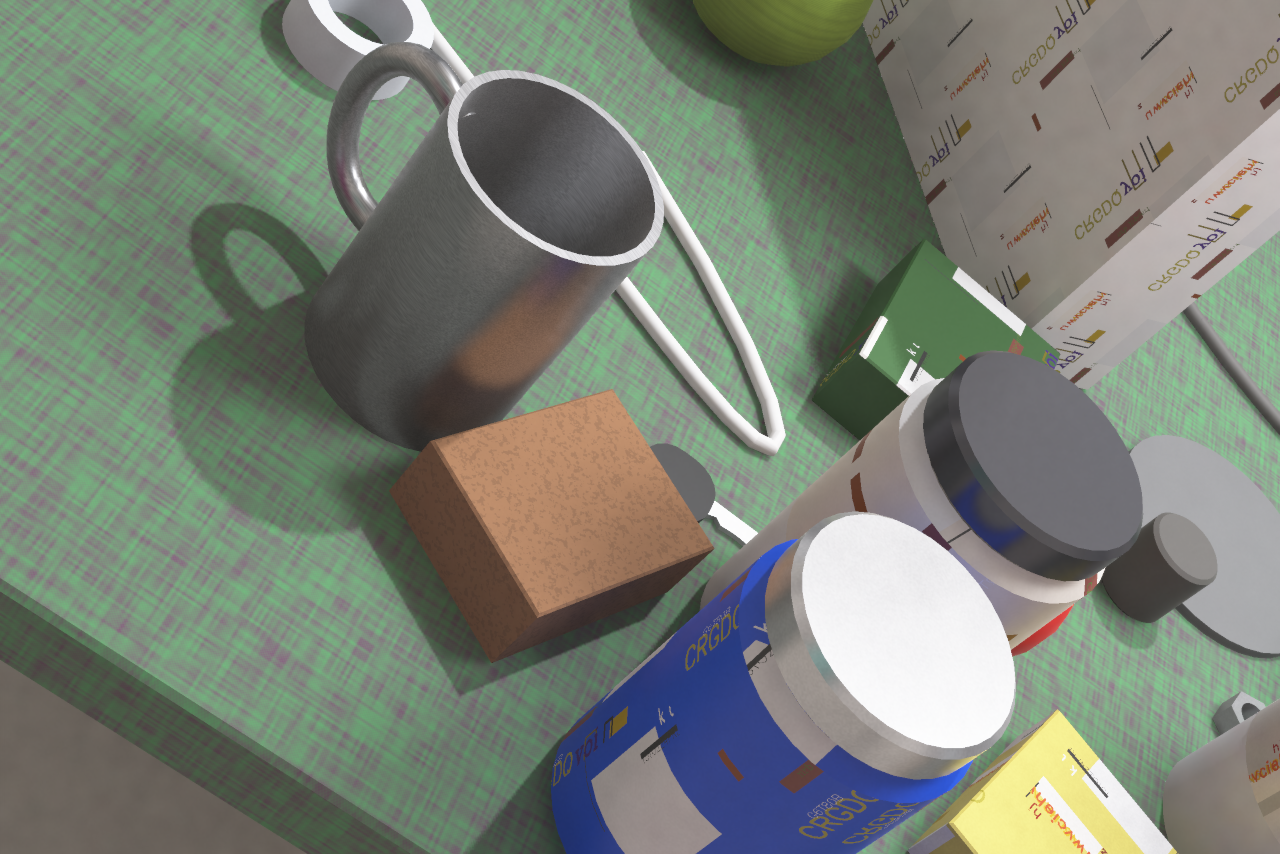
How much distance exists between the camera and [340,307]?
57.5cm

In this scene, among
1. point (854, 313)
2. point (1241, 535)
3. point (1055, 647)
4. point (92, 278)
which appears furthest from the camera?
point (1241, 535)

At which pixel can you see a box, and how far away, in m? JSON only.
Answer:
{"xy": [549, 521], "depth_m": 0.565}

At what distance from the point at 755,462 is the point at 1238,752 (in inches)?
7.41

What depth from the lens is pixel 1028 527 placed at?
517 millimetres

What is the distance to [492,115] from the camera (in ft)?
1.88

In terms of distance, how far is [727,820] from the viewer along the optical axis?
49.1 cm

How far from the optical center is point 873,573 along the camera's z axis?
1.593 ft

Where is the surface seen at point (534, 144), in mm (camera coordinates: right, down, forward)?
(-31, -83, 584)

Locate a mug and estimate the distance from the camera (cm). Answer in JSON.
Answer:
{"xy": [457, 266], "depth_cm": 53.8}

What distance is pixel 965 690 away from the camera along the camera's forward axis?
18.89 inches

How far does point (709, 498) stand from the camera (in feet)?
2.11

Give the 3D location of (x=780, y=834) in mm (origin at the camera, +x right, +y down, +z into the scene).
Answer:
(35, 100, 488)

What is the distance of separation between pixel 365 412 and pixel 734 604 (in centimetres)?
14.9

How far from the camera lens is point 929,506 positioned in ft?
1.74

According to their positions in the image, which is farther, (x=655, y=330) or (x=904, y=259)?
(x=904, y=259)

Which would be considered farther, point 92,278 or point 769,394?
point 769,394

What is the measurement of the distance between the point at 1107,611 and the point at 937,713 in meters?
0.28

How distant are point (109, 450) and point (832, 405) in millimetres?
271
